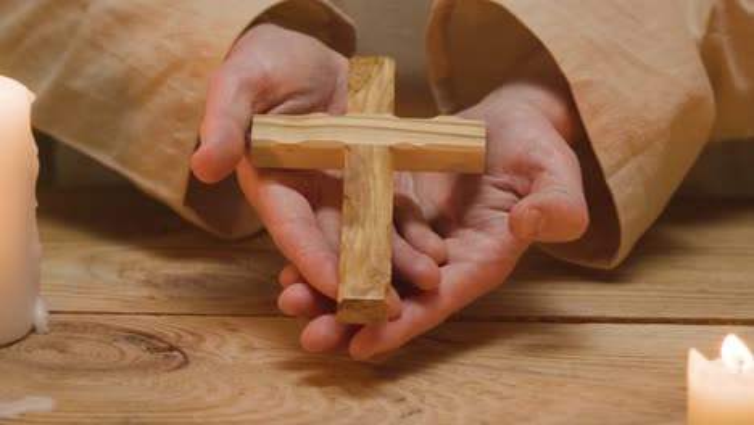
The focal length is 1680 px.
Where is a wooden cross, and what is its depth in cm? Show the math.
Position in the image: (368, 171)
Endpoints: (361, 322), (374, 58)
Size in pixels = √((374 - 361)² + (322 - 58)²) = 264 px
True size ≈ 11.0 cm
Distance from the camera = focal length × true size / size in pixels = 1680 × 11.0 / 264 = 70.0 cm
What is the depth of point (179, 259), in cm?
78.5
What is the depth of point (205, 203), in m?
0.803
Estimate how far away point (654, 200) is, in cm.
77.7
